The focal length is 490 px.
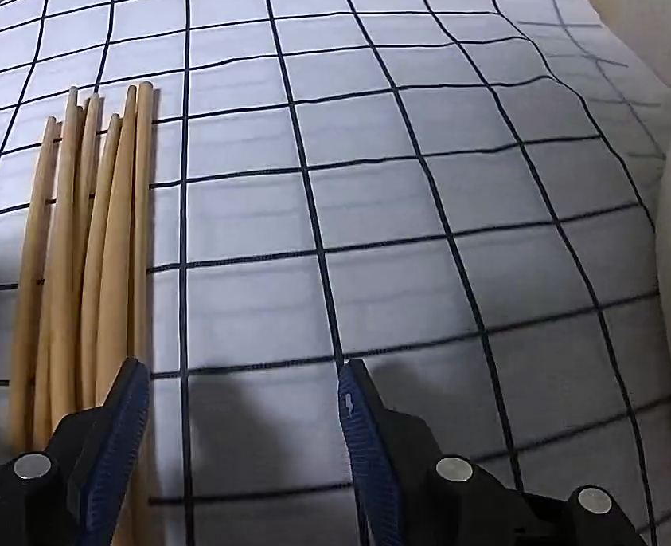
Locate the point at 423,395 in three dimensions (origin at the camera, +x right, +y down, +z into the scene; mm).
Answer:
(27, 36, 142)

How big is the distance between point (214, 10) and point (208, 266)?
172 mm

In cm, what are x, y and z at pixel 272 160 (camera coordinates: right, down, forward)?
(-2.4, -4.4, 18.8)

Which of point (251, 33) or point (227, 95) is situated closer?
point (227, 95)

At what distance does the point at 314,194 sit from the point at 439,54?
11.4 centimetres

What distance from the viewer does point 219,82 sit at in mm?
213

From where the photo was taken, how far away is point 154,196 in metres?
0.176

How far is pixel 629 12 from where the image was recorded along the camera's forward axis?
0.252 metres

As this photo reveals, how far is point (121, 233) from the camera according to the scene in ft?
0.533

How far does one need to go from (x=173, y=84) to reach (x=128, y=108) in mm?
28

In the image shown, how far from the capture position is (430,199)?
18.0cm

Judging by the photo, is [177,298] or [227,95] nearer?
[177,298]

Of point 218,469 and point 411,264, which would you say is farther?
point 411,264

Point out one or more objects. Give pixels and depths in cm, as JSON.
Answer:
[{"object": "checked cloth", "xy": [400, 165], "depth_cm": 18.8}]

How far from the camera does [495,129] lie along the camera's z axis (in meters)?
0.200

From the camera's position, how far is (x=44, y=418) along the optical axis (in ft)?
0.410

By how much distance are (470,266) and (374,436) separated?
89mm

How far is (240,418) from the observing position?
135 mm
